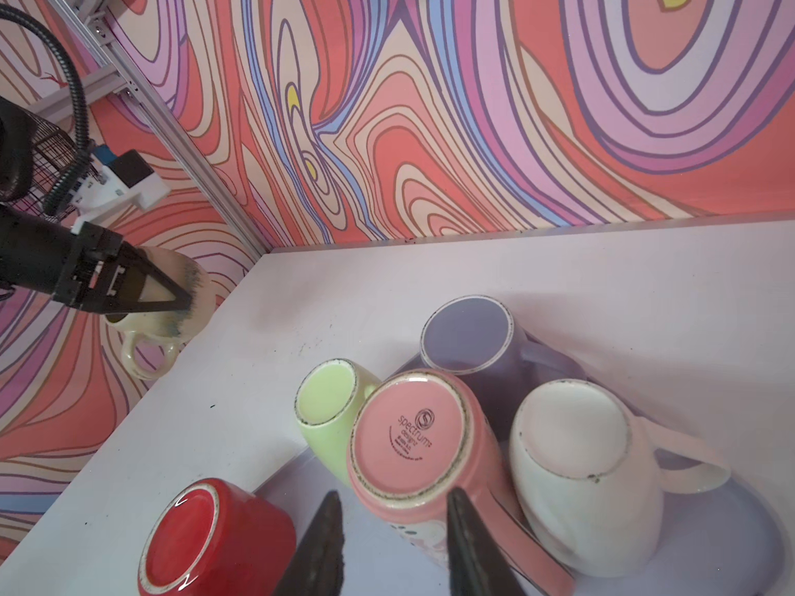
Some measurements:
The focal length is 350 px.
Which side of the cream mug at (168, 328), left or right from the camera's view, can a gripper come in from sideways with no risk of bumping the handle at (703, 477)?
left
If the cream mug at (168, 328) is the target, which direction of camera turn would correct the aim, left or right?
left
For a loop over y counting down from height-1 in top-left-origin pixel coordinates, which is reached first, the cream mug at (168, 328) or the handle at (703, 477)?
the handle
